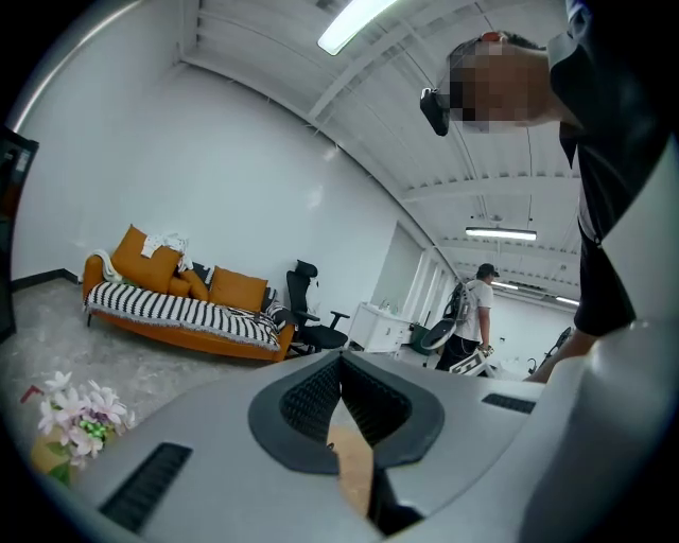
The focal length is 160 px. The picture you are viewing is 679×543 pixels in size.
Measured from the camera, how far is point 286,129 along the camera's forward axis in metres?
1.470

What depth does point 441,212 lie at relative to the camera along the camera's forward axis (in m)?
2.634

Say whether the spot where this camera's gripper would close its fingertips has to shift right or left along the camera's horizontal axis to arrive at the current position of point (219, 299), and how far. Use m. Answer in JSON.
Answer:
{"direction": "left", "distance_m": 1.058}

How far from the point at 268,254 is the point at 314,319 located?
0.891m

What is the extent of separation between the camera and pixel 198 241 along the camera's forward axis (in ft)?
4.035

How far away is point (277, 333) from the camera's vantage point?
1.264 meters

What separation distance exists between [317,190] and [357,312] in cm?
188.8

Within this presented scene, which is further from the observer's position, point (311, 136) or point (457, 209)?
point (457, 209)

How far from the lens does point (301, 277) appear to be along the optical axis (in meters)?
1.801

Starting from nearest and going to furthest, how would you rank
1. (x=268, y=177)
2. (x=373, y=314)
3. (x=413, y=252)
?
(x=268, y=177) → (x=373, y=314) → (x=413, y=252)

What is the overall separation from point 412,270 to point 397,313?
41.69 inches

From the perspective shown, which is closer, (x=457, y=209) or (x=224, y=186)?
(x=224, y=186)

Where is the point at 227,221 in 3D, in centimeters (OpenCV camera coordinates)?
(-108.9, -51.3, 135.7)

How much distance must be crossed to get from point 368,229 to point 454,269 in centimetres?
369.5

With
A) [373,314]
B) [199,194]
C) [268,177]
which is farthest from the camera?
[373,314]

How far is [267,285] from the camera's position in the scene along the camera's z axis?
169.7 cm

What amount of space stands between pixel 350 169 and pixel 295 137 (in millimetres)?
865

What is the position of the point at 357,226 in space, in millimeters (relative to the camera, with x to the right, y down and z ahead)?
(273, -683, 2279)

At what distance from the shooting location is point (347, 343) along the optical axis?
2.511m

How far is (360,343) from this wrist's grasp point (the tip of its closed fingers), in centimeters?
249.7

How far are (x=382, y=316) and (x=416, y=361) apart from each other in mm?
1655

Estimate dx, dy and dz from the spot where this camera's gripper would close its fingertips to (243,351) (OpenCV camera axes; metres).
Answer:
(-0.723, 0.541, 0.928)

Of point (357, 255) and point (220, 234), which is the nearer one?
point (220, 234)

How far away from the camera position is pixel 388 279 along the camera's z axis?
2.981 m

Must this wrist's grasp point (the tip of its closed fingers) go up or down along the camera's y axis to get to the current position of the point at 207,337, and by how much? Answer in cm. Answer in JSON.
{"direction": "down", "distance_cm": 38.9}

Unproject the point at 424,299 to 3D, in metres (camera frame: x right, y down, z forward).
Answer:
(2.359, 0.725, 4.030)

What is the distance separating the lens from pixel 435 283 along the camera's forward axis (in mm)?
4258
